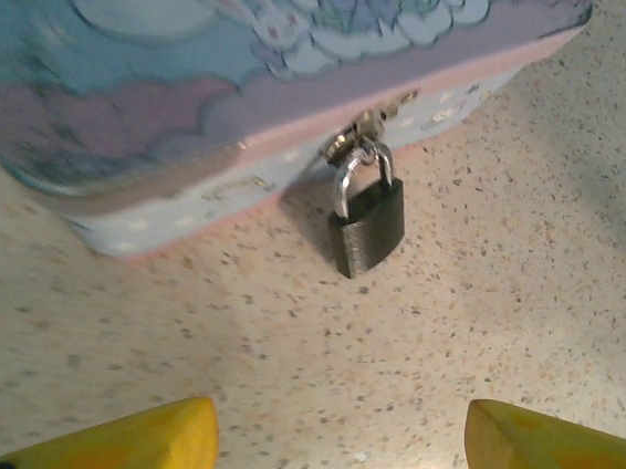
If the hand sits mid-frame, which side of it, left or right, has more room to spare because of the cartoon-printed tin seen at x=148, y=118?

right

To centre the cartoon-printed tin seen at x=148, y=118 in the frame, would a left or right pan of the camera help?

left

